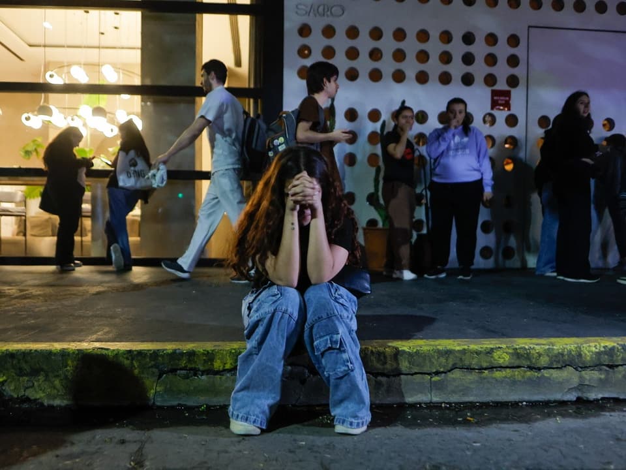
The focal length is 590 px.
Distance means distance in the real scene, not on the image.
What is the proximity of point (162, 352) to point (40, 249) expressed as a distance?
21.7 ft

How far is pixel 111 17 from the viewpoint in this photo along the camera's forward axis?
7484 millimetres

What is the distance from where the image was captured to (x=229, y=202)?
17.2 feet

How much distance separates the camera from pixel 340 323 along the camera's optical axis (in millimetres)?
2619

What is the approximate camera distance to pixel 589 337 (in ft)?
10.8

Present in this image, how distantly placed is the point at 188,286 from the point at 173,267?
40 centimetres

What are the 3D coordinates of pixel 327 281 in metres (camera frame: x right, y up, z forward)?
(0.07, -0.22, 2.78)

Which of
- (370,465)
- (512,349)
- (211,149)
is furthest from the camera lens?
(211,149)

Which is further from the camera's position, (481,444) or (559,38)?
(559,38)

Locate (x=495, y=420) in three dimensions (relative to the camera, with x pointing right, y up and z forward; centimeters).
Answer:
(86, -87, 280)

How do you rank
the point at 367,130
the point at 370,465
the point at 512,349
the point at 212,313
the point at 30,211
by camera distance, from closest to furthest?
the point at 370,465
the point at 512,349
the point at 212,313
the point at 367,130
the point at 30,211

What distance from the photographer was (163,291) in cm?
496

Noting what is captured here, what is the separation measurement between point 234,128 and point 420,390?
309cm

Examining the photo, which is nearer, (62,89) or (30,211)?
(62,89)

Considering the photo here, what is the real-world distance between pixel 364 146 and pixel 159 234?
108 inches

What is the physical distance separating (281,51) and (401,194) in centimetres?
219

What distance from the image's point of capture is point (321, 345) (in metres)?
2.59

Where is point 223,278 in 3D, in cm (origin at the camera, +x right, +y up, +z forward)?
(-89, -43, 589)

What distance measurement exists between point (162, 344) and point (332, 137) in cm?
215

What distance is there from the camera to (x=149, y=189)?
21.3 ft

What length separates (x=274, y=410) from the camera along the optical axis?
2.61m

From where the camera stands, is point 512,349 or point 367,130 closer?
point 512,349

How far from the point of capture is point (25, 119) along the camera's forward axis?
8.27m
